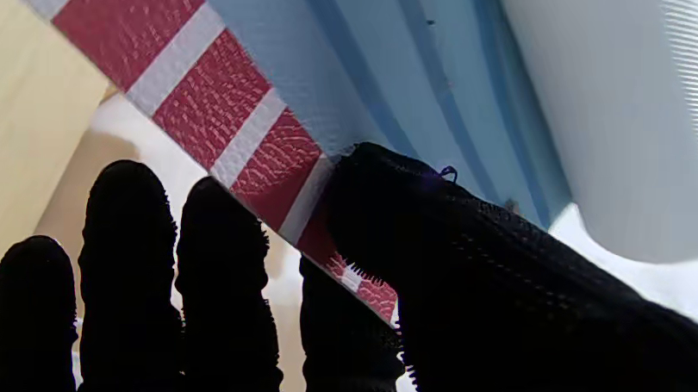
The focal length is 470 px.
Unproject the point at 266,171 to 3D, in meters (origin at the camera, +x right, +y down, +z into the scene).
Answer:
(-0.017, -0.005, 0.094)

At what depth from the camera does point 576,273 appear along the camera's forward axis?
0.065 m

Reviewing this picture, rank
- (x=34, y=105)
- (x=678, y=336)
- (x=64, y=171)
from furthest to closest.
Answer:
(x=64, y=171) → (x=34, y=105) → (x=678, y=336)

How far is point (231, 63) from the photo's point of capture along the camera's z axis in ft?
0.281

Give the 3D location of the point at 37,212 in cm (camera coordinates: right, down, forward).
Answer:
(-33.7, 1.7, 46.2)

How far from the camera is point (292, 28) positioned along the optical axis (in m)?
0.094

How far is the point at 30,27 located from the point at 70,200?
0.778 feet

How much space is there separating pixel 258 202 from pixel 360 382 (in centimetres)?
4.5

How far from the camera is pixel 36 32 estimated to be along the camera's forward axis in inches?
13.97

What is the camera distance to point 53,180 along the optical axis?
48.1 cm

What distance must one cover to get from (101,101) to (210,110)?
61.0cm

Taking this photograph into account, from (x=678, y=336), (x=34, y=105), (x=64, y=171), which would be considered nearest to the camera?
(x=678, y=336)

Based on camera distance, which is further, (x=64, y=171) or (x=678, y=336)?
(x=64, y=171)

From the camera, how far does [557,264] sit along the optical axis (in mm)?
66

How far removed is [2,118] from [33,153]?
8.3 centimetres

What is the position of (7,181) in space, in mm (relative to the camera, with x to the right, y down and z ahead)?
(-303, -14, 376)

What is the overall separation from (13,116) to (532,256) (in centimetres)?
42.5

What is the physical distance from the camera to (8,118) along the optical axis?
13.67 inches

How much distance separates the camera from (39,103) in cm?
39.7

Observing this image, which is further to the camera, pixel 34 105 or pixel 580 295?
pixel 34 105

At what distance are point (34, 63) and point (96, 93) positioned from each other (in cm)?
17.9

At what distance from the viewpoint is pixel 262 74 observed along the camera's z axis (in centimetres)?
9.0

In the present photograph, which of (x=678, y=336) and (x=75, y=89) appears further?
(x=75, y=89)
